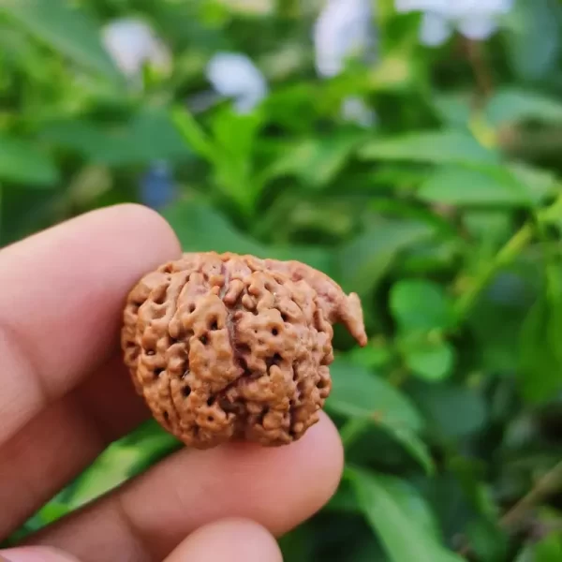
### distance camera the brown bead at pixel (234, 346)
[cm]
13.0 cm

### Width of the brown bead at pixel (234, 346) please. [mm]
23 mm

